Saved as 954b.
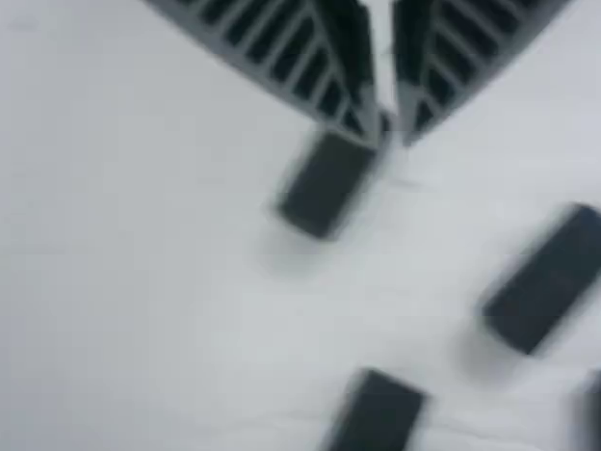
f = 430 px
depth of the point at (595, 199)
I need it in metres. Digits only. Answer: 0.210
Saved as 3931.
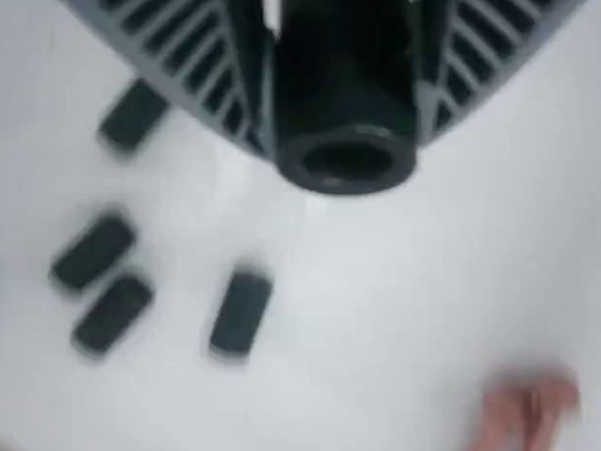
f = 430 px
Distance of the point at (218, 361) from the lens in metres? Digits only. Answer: 0.327
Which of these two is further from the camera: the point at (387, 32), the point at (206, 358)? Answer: point at (206, 358)
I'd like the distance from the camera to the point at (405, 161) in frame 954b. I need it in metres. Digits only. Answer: 0.216
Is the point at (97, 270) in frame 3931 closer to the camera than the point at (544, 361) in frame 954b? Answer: no
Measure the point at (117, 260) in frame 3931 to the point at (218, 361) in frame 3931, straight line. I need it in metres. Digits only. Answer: 0.110
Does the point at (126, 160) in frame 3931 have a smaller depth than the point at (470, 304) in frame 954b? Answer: no
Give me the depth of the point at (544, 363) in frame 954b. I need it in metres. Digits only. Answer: 0.227
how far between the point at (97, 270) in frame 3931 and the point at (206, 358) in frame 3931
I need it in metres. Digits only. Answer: 0.104
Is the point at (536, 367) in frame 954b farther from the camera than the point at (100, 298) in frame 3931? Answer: no
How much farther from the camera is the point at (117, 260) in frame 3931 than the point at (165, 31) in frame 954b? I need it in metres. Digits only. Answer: 0.124
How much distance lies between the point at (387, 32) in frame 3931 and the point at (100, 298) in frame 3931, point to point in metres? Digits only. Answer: 0.302
